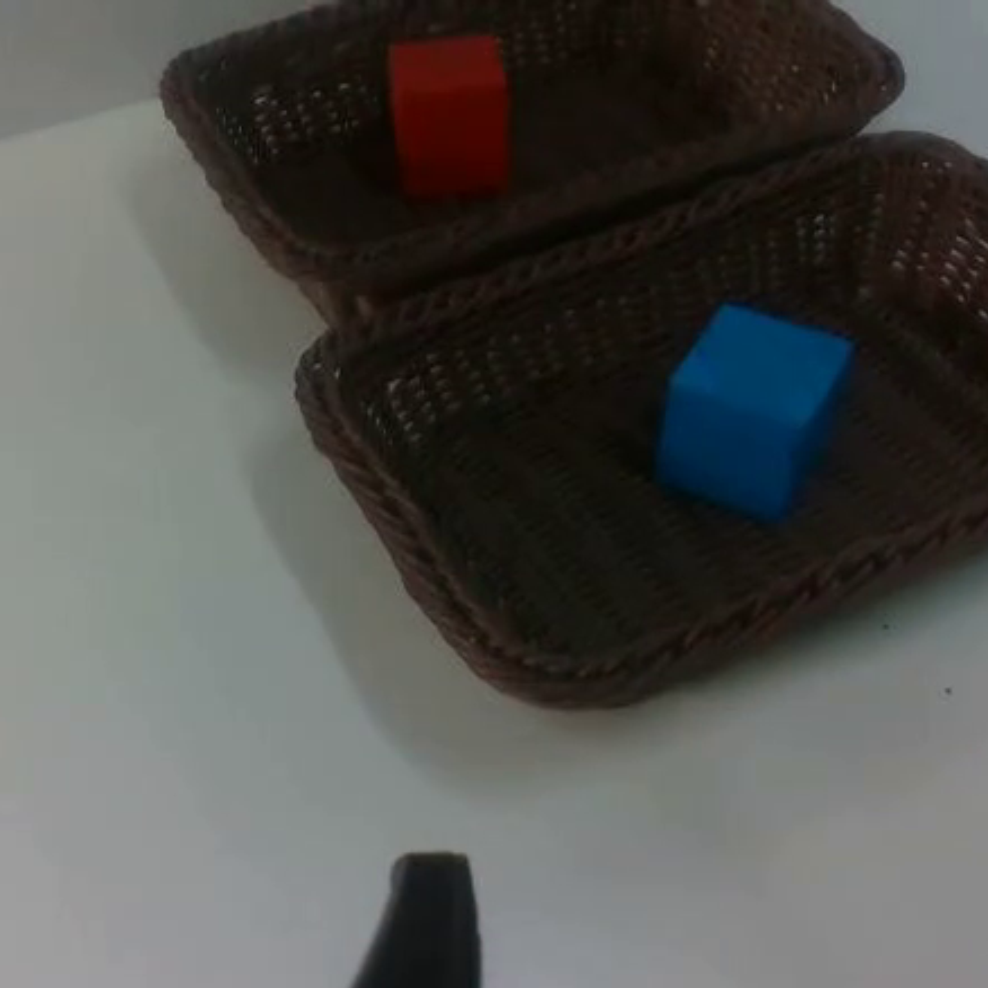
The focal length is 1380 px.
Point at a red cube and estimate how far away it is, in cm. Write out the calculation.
Pixel: (445, 80)
Opposite edges: (392, 122), (507, 113)
Size in pixels = sqrt((507 - 392)^2 + (122 - 113)^2) = 115 px
True size ≈ 5.0 cm
Depth = focal length * true size / size in pixels = 1380 * 5.0 / 115 = 60.0 cm
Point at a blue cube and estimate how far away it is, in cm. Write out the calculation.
Pixel: (756, 384)
Opposite edges: (718, 502), (778, 320)
Size in pixels = sqrt((778 - 718)^2 + (502 - 320)^2) = 192 px
True size ≈ 6.8 cm
Depth = focal length * true size / size in pixels = 1380 * 6.8 / 192 = 48.9 cm
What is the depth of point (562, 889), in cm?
43.1
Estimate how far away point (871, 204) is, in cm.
56.8
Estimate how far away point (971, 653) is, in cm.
47.7
